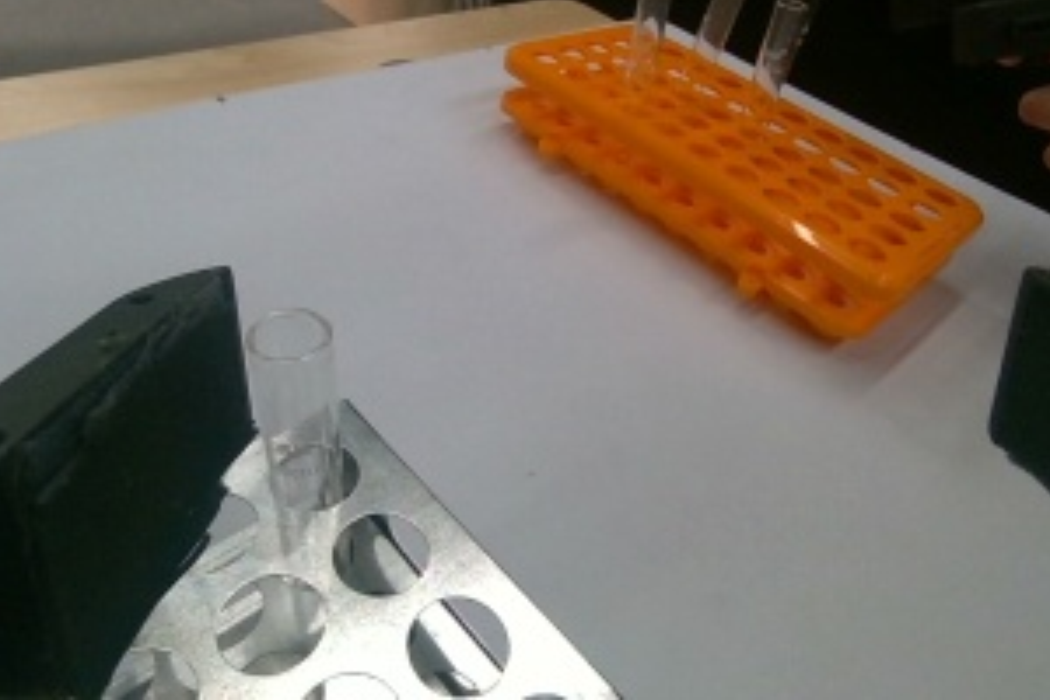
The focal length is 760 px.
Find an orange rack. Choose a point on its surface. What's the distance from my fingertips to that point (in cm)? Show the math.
Where the fingertips would meet: pixel (606, 293), depth ≈ 11.2 cm
Orange rack: pixel (831, 225), depth ≈ 34.3 cm
Forward = object depth - fingertip depth = 34.3 - 11.2 = 23.1 cm
Right of the fingertips ≈ 12.2 cm
Down from the fingertips ≈ -2.7 cm
Distance = sqrt(forward^2 + right^2 + down^2) = sqrt(23.1^2 + 12.2^2 + (-2.7)^2) = 26.3 cm
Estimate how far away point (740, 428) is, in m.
0.299
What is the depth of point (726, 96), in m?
0.433
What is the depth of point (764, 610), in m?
0.239
